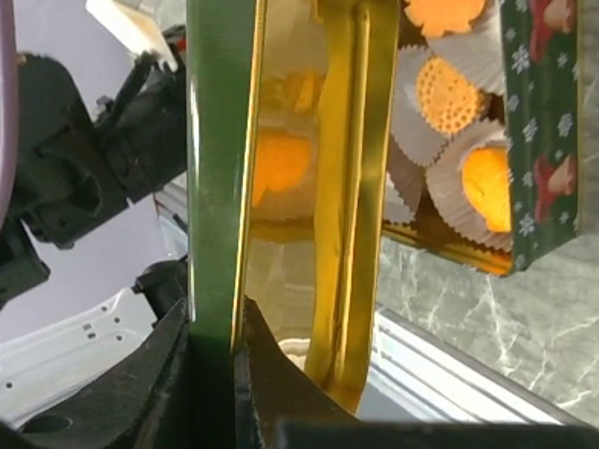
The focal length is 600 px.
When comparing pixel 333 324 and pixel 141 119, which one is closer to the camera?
pixel 333 324

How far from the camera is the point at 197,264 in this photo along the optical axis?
106 mm

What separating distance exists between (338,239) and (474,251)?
0.184 metres

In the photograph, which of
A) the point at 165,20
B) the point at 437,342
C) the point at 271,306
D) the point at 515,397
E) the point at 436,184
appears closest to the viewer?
the point at 271,306

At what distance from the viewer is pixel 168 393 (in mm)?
86

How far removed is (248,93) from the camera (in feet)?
0.317

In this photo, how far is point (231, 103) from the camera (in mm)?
97

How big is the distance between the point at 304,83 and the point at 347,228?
5.0 cm

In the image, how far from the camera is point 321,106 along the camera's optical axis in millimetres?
171

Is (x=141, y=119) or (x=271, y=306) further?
(x=141, y=119)

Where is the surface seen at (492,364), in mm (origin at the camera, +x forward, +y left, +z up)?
(438, -136, -99)

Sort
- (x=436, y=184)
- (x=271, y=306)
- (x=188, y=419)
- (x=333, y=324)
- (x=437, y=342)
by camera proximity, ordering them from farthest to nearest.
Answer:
1. (x=437, y=342)
2. (x=436, y=184)
3. (x=333, y=324)
4. (x=271, y=306)
5. (x=188, y=419)

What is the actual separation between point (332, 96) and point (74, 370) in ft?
1.541

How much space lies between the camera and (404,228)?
1.299 feet

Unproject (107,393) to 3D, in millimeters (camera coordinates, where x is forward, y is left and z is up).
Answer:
(84, 28, -24)

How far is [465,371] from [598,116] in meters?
0.228

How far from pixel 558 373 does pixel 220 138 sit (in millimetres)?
359

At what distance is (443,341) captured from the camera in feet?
1.557

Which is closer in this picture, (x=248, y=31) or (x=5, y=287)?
(x=248, y=31)

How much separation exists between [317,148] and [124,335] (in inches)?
18.40

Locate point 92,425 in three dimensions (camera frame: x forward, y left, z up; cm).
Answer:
(7.1, 2.5, -2.5)

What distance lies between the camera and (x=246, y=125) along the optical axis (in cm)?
9.8

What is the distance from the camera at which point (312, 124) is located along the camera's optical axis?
170 millimetres
